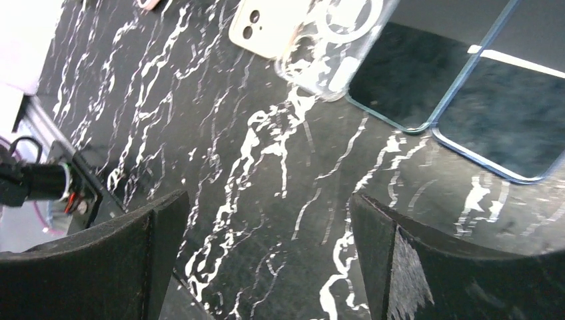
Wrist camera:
**Question:** Say which is more distant from the camera: point 538,142 or point 441,21.
**Answer:** point 441,21

**Question:** Would point 546,115 be more than 0.073m from the camera in this shot?
**Answer:** yes

**Question:** Report the point-to-point distance between point 152,189 and point 546,115. Report lengths in m.
**Answer:** 0.391

**Question:** Compared with point 152,189, is point 384,129 farther from the camera?
**Answer:** no

**Question:** Need depth of point 395,75 from the camera. Report lengths in m.
**Answer:** 0.218

**Question:** What's the camera depth reading for point 73,143 in m?
**Answer:** 0.501

**Question:** Distance of point 538,142 relative to point 73,143 in m?
**Answer:** 0.617

